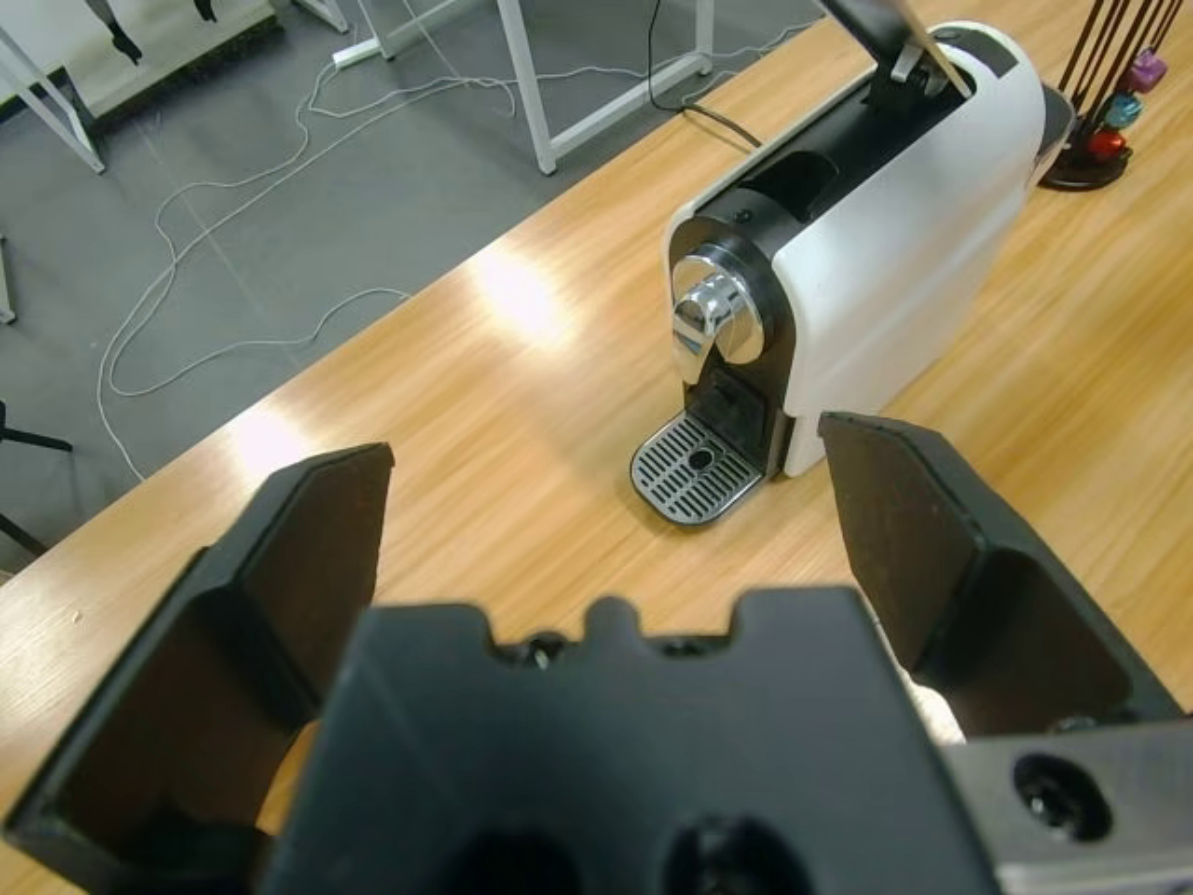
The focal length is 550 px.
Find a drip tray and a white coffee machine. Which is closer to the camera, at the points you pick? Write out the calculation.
Drip tray: at (685, 470), depth ≈ 41.6 cm
White coffee machine: at (826, 269), depth ≈ 25.3 cm
Comparison: 25.3 < 41.6
Answer: white coffee machine
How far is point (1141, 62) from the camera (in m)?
0.423
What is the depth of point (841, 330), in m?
0.287
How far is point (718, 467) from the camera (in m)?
0.412
